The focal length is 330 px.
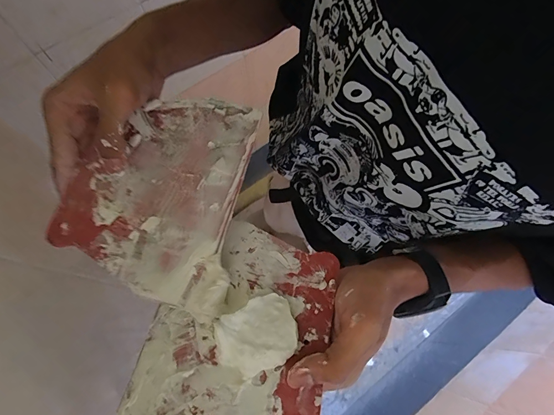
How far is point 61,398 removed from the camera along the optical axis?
24.3cm

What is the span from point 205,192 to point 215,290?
7.9cm

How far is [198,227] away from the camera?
0.260 metres

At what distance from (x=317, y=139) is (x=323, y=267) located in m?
0.140

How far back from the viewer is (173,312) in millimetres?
253

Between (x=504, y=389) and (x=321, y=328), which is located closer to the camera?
(x=321, y=328)

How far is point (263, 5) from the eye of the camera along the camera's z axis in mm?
405

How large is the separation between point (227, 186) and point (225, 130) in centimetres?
5.1

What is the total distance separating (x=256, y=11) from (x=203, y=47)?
10.1 centimetres

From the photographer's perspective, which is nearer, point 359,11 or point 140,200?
point 359,11

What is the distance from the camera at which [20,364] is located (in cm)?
23.0

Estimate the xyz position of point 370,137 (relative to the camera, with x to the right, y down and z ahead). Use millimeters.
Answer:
(83, -62, 289)

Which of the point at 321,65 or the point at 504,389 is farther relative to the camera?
the point at 504,389

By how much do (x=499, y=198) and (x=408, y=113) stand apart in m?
0.087

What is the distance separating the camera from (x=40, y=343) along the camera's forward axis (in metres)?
0.259

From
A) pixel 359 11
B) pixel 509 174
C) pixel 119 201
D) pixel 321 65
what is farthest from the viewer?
pixel 321 65

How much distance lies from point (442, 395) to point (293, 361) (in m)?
1.057

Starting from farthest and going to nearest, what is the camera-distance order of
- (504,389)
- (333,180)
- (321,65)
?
1. (504,389)
2. (333,180)
3. (321,65)

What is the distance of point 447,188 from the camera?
25.3 cm

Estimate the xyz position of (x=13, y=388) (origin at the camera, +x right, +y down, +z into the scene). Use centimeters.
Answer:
(-17.0, 11.7, 21.2)

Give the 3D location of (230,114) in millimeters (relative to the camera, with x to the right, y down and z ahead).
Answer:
(-41, -81, 286)

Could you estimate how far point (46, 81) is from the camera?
60.8 centimetres

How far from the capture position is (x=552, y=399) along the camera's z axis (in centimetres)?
71.6
